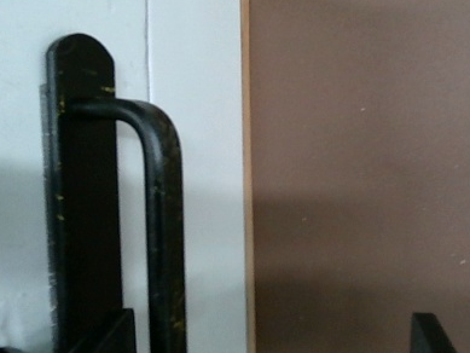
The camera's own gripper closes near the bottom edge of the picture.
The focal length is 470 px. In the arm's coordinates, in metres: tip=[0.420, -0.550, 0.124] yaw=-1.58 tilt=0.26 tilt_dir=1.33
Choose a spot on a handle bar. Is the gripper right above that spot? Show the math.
Handle bar: pixel (163, 231)
Where the gripper would land: (342, 253)
Offset right in the image ≈ -0.023 m
Offset up in the image ≈ 0.043 m
Image right, in the arm's axes = (cos(yaw), sin(yaw)) = (cos(-1.58), sin(-1.58)) = (-0.009, -1.000)
Image up, in the arm's axes = (-sin(yaw), cos(yaw)) = (1.000, -0.009)
Move = offset right · image right + offset up · image up = -0.023 · (-0.009, -1.000) + 0.043 · (1.000, -0.009) = (0.043, 0.023) m
New position = tip + move = (0.420, -0.550) + (0.043, 0.023) = (0.463, -0.527) m
Length of the move = √(0.043² + 0.023²) = 0.049 m
Lined up (within 0.02 m)? 0.049 ≥ 0.02, so no
